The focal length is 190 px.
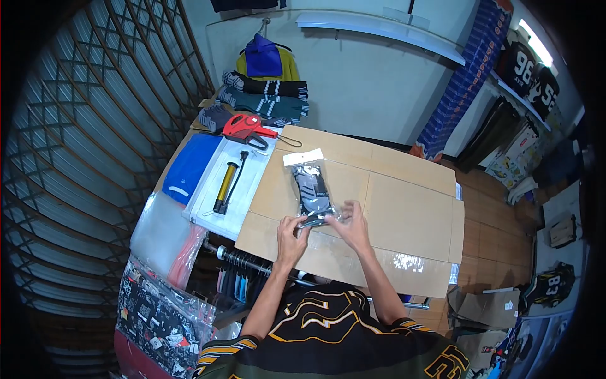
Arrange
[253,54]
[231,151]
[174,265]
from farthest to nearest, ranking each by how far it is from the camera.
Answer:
[253,54]
[231,151]
[174,265]

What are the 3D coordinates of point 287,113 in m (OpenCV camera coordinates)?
(-0.058, -0.415, 0.937)

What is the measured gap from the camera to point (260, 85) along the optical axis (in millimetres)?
930

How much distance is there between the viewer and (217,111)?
0.886 meters

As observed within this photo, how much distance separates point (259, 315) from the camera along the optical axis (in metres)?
0.430

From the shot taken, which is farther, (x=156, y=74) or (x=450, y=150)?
(x=450, y=150)

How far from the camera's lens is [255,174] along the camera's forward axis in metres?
0.681

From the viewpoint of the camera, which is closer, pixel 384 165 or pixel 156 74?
pixel 384 165

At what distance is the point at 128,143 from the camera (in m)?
1.018

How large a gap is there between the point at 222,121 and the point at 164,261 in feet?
2.288

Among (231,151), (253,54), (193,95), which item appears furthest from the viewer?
(193,95)

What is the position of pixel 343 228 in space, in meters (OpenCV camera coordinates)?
(0.121, 0.092, 0.514)

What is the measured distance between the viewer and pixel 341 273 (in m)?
0.528

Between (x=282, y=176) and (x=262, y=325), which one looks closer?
(x=262, y=325)

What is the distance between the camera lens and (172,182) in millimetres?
794

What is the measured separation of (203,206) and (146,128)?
1.181 metres

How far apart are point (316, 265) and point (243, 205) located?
31.0 centimetres

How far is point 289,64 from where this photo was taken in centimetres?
113.5

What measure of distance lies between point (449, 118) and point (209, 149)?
169.5 cm

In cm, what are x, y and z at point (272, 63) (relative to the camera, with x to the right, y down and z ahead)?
(-18.8, -90.0, 111.0)

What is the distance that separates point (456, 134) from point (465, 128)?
0.499ft

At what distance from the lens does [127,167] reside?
1.044 metres

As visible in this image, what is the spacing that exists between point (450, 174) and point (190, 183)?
1115 millimetres
